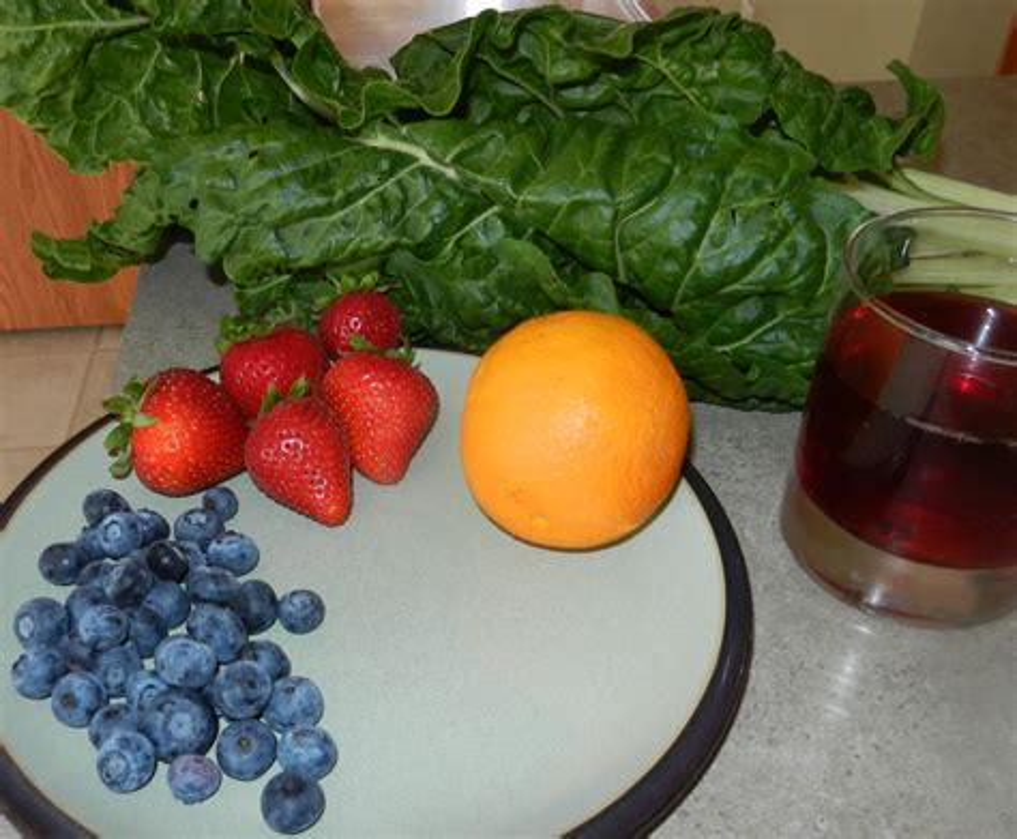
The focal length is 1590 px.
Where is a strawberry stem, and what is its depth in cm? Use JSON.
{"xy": [125, 425], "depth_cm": 55.0}
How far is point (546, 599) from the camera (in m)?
0.525
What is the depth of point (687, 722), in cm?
48.1
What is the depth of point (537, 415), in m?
0.502
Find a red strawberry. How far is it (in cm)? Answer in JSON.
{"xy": [177, 432], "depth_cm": 54.0}
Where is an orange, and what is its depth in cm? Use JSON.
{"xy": [573, 430], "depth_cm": 49.8}
